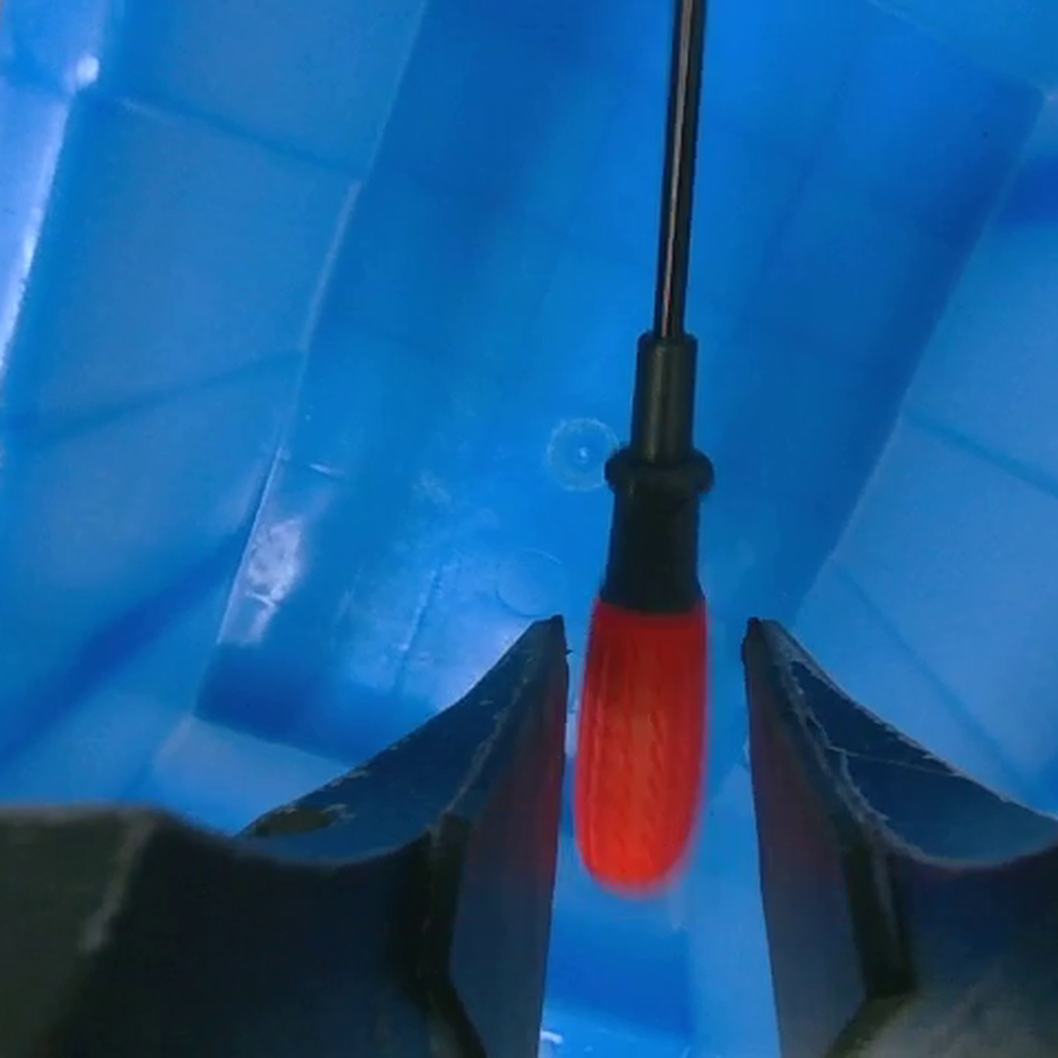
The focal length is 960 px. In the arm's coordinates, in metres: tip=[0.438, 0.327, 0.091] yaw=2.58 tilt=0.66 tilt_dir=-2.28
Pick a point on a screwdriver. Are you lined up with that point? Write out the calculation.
Screwdriver: pixel (642, 739)
Going straight down, the gripper lands at: (657, 639)
Error right in the image ≈ -0.003 m
Error up in the image ≈ -0.014 m
Image right, in the arm's axes = (cos(yaw), sin(yaw)) = (cos(2.58), sin(2.58)) = (-0.846, 0.533)
Image up, in the arm's axes = (-sin(yaw), cos(yaw)) = (-0.533, -0.846)
Move = error right * image right + error up * image up = -0.003 * (-0.846, 0.533) + (-0.014) * (-0.533, -0.846) = (0.010, 0.010) m
Target = tip + move = (0.438, 0.327) + (0.010, 0.010) = (0.448, 0.337) m
Length of the move = sqrt(0.010^2 + 0.010^2) = 0.014 m
Lined up (within 0.02 m)? 0.014 < 0.02, so yes
